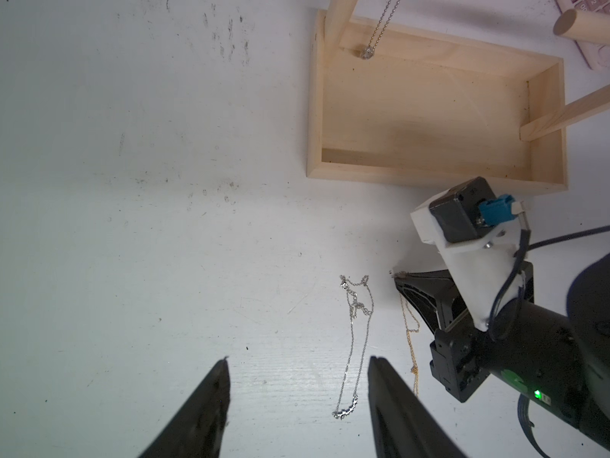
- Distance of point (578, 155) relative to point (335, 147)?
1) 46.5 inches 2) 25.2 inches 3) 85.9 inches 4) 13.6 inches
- 4
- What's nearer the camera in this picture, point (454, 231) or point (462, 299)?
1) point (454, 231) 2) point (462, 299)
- 1
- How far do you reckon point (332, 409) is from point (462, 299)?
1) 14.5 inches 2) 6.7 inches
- 2
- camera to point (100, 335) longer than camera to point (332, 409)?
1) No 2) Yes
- 1
